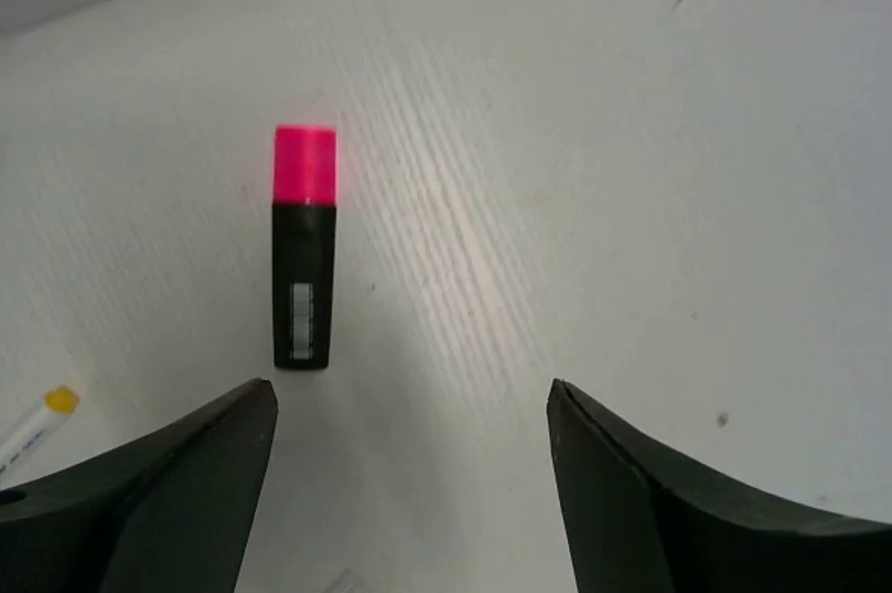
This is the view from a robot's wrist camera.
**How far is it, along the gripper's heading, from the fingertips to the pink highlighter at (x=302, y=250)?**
10.4 centimetres

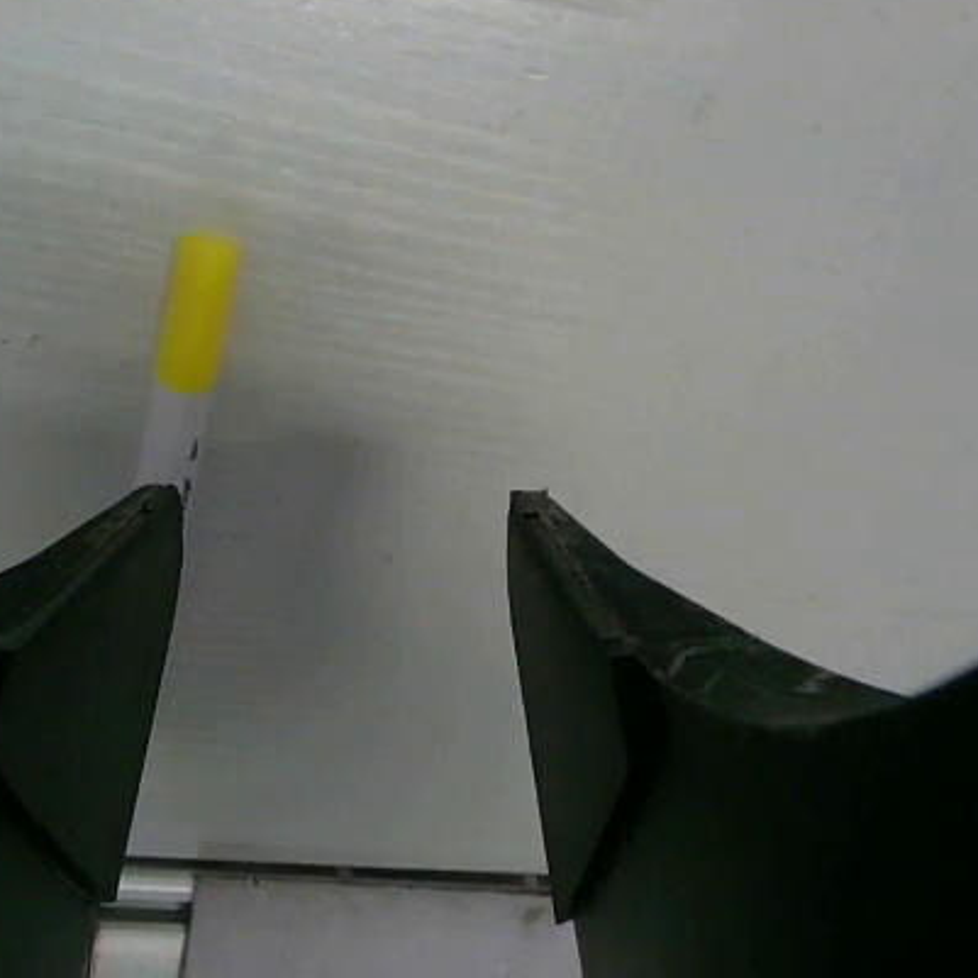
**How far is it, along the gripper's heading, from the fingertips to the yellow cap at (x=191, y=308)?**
5.6 centimetres

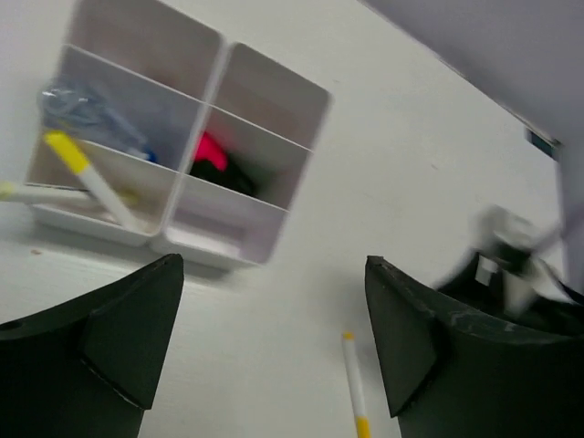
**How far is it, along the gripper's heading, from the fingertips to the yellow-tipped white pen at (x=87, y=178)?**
10.6 centimetres

